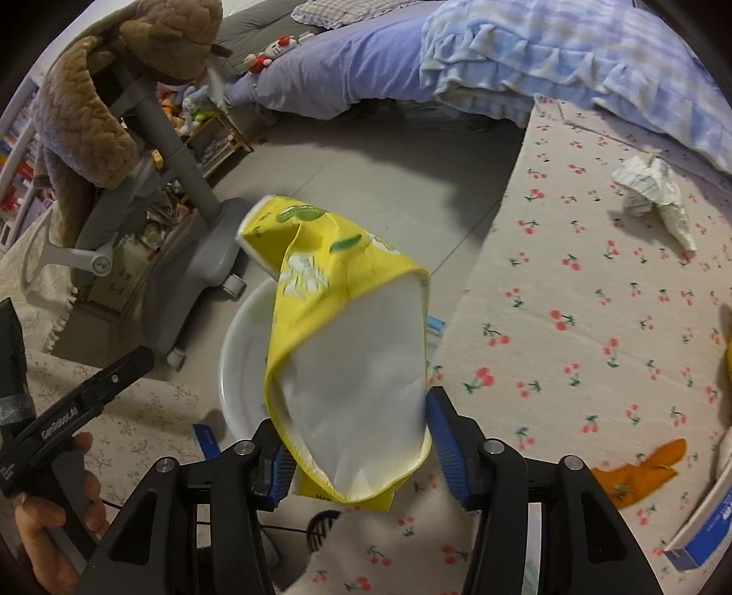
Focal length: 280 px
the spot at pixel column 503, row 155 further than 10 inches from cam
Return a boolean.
true
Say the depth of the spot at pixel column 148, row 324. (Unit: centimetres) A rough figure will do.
76
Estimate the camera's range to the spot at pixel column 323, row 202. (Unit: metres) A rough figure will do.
0.78
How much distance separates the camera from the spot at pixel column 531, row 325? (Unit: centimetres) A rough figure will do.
15
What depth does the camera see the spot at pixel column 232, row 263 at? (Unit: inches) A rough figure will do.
29
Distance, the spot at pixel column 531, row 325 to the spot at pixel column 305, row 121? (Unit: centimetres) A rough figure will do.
148
